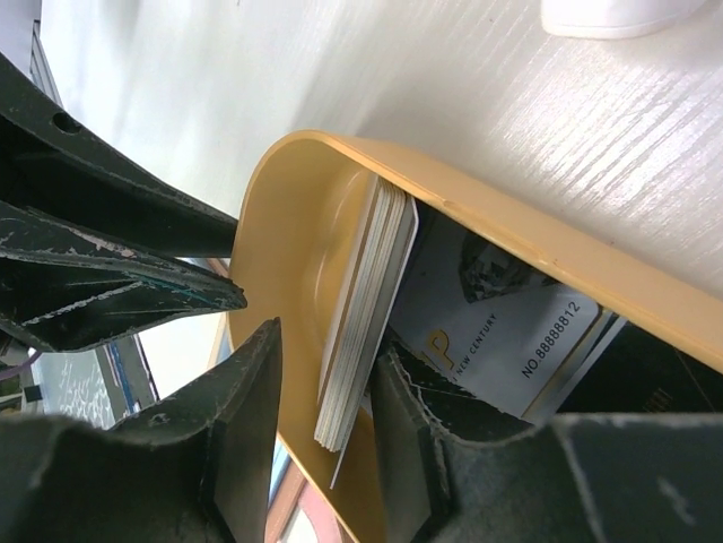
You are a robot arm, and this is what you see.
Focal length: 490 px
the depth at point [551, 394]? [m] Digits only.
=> 0.127
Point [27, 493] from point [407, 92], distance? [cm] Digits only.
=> 16.4
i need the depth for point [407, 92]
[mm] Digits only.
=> 170
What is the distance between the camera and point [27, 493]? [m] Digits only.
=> 0.030
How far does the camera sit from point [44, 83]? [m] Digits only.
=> 0.613
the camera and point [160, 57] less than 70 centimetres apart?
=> Yes
